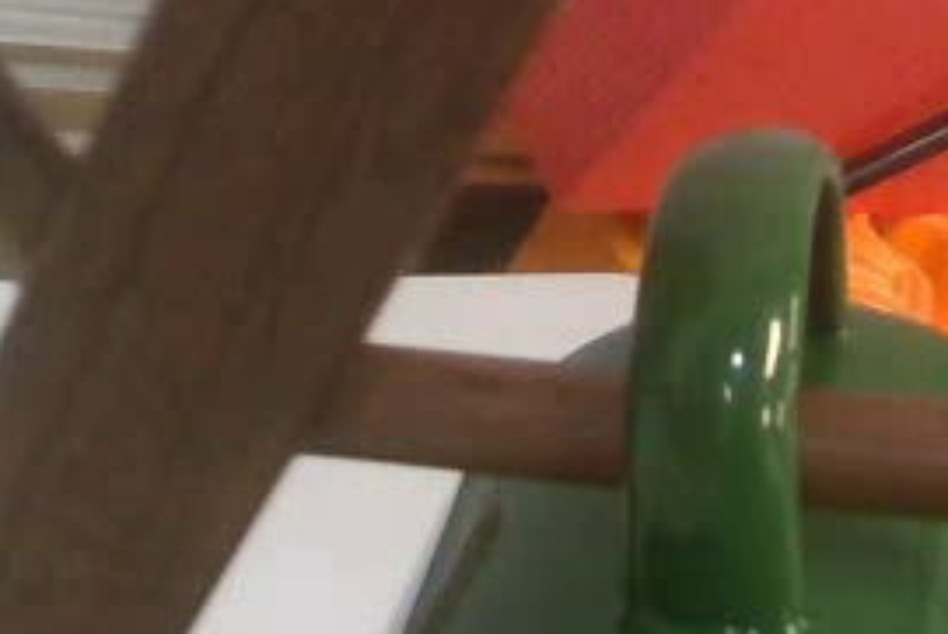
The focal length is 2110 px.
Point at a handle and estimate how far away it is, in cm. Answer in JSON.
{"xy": [746, 239], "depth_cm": 15.3}
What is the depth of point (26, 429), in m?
0.158
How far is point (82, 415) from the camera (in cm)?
15.6
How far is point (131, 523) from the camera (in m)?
0.161
